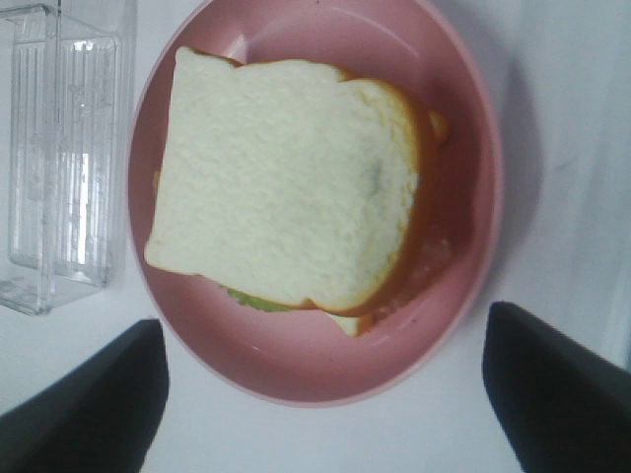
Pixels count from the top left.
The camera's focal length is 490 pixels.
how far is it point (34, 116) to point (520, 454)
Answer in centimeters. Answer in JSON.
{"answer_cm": 39.2}
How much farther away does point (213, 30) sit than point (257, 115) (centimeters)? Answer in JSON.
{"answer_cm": 5.3}
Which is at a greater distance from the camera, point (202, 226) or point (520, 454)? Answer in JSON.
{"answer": "point (202, 226)"}
